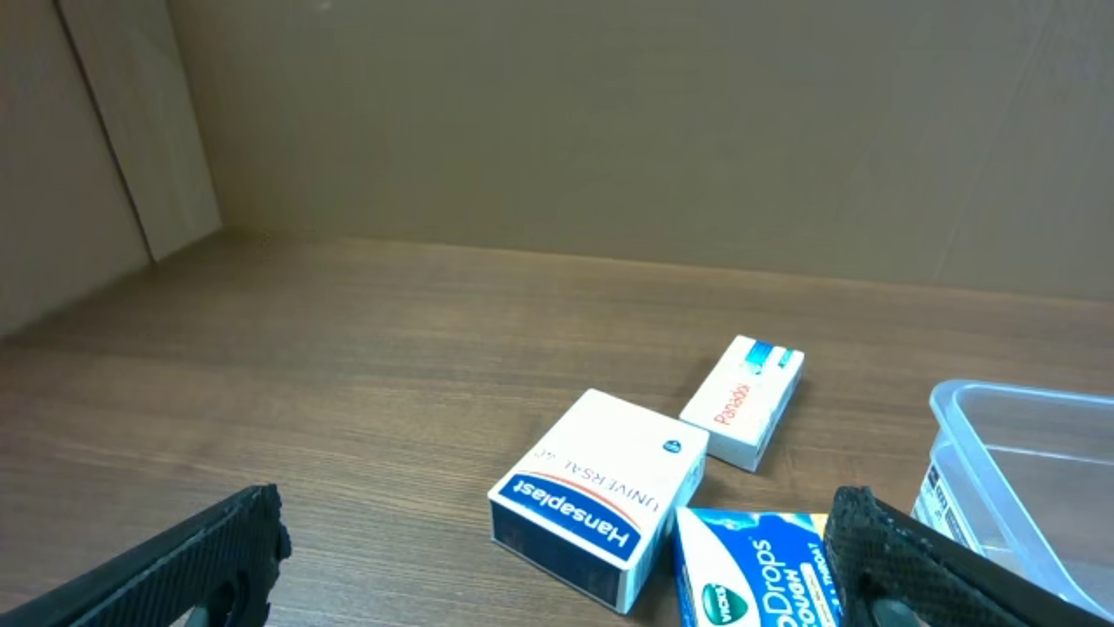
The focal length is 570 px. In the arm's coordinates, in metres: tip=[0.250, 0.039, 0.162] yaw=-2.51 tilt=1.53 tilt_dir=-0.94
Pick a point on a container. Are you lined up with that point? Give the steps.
Container: at (1012, 497)
Where the gripper would land if lowered vertically: below the image
Error right in the image ≈ 0.160 m
Error up in the image ≈ 0.073 m
Image right, in the arm's axes = (cos(yaw), sin(yaw)) = (cos(-2.51), sin(-2.51)) = (-0.807, -0.590)
Image up, in the arm's axes = (-sin(yaw), cos(yaw)) = (0.590, -0.807)
Move = error right · image right + error up · image up = 0.160 · (-0.807, -0.590) + 0.073 · (0.590, -0.807) = (-0.086, -0.153) m
New position = tip + move = (0.250, 0.039) + (-0.086, -0.153) = (0.164, -0.114) m
Length of the move = √((-0.086)² + (-0.153)²) = 0.176 m
Lined up (within 0.02 m)? 0.176 ≥ 0.02, so no
